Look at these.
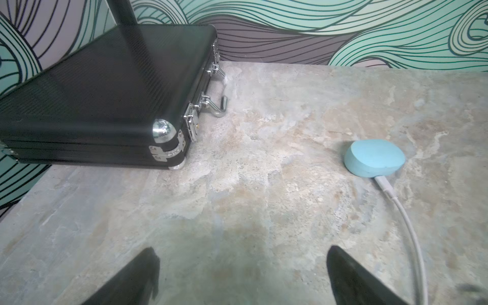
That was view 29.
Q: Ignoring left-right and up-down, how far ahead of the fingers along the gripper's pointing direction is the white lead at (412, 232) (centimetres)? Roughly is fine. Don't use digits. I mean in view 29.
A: five centimetres
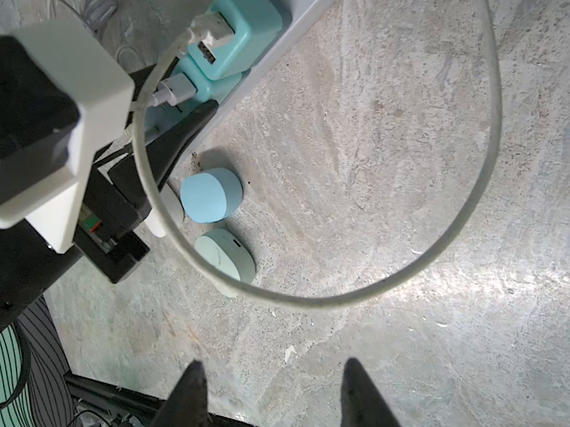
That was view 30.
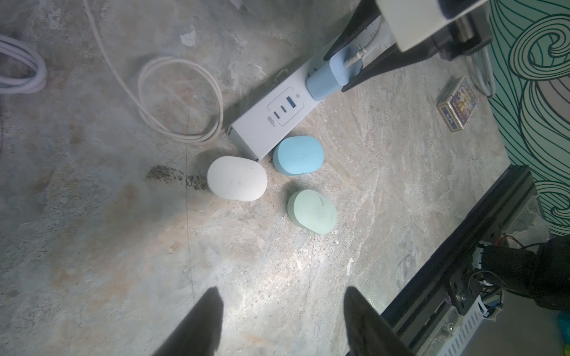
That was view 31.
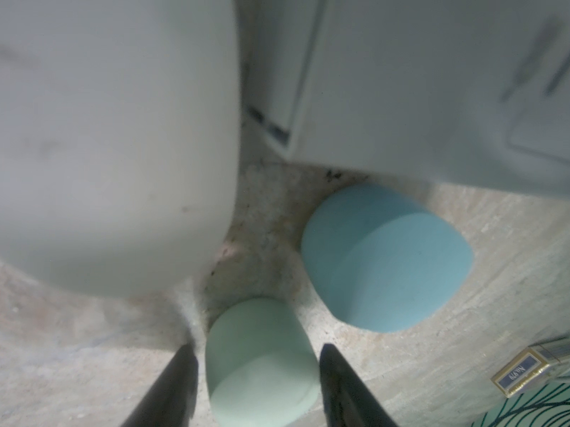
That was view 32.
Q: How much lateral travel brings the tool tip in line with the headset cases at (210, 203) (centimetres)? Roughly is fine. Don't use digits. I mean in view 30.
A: left: five centimetres
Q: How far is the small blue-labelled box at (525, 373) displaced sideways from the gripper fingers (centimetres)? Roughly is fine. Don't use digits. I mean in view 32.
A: right: twenty-eight centimetres
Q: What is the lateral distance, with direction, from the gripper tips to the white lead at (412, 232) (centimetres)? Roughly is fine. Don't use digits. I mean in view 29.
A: right: sixteen centimetres
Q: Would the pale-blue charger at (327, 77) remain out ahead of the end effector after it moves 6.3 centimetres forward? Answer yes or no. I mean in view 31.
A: yes
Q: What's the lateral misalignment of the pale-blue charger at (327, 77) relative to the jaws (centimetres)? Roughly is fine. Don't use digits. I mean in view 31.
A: right: five centimetres
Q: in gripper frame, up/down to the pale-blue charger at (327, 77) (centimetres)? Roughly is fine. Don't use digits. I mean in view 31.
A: up: eight centimetres
